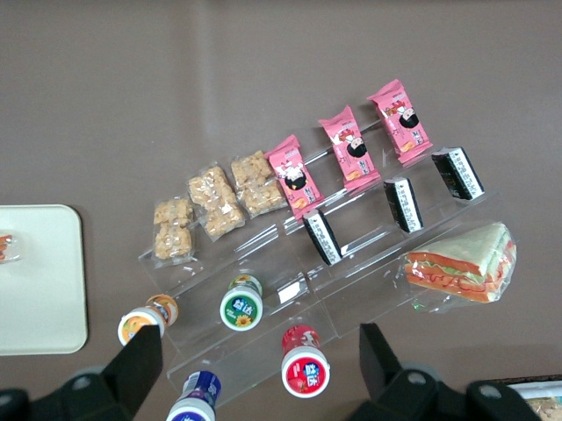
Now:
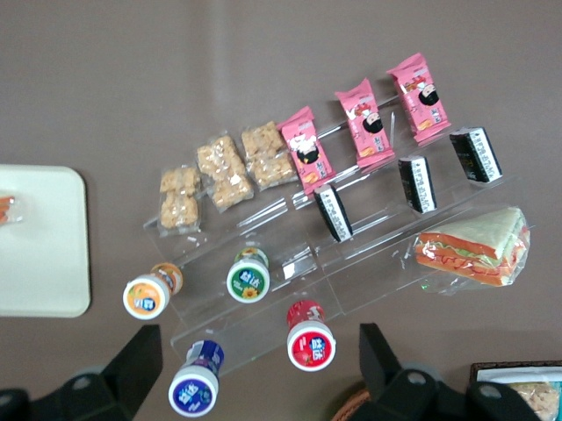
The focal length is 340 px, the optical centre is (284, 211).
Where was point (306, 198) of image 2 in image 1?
[296, 223]
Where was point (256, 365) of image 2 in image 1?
[257, 393]
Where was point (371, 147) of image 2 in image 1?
[357, 171]
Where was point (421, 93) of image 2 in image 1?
[401, 117]
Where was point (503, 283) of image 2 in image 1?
[490, 299]
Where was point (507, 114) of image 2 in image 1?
[487, 132]
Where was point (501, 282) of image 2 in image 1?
[488, 299]
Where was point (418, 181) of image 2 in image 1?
[403, 201]
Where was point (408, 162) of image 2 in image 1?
[392, 184]
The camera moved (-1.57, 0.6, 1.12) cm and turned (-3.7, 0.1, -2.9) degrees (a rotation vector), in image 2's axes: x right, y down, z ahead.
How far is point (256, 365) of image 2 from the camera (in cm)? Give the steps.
In image 1: (257, 393)
Lens distortion: small
With the camera's turn undone = (257, 393) rotated by (3.7, -0.1, 2.9) degrees = (249, 364)
Shift in x = 249 − 256 = -7 px, too small to triangulate
Depth by eye ≈ 63.1 cm
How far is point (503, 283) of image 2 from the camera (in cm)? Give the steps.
In image 1: (490, 299)
Lens distortion: small
With the camera's turn undone = (490, 299) rotated by (3.7, -0.1, 2.9) degrees = (482, 286)
Shift in x = 482 − 503 = -21 px
Pixels from centre = 482 − 284 = 198 px
Depth = (focal length × move right − pixels from centre × move ahead) / shift = (340 × (-1.57) − 198 × 1.12) / (-21) = (-533.8 − 221.76) / (-21) = -755.56 / (-21) = 36.0 cm
